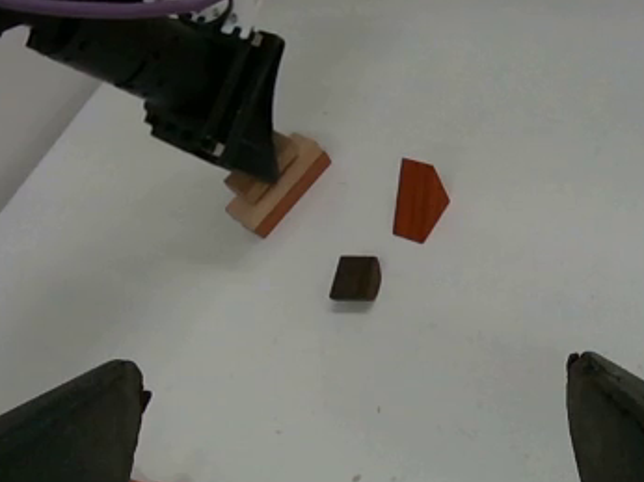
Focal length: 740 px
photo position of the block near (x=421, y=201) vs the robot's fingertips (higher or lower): higher
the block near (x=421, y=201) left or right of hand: right
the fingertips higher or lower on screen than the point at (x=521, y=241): lower
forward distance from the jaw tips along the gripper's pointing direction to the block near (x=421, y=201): 12.0 in
